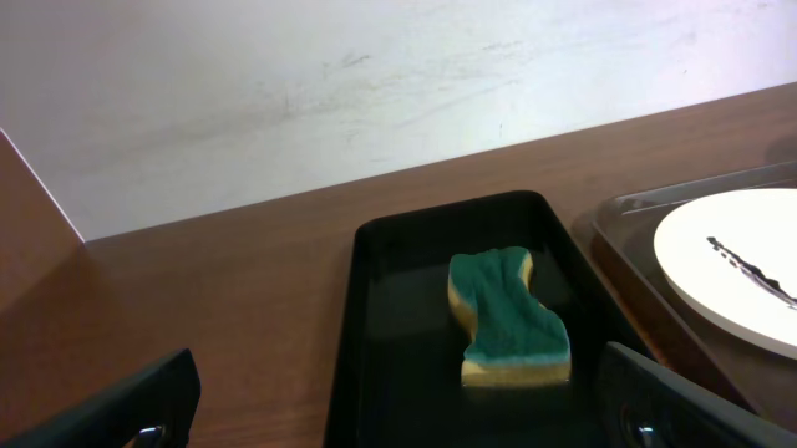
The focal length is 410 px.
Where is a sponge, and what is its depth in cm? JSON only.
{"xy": [518, 349], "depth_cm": 26.1}
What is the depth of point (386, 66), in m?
0.55
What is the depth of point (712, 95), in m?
0.58
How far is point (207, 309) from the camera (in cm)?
42.8
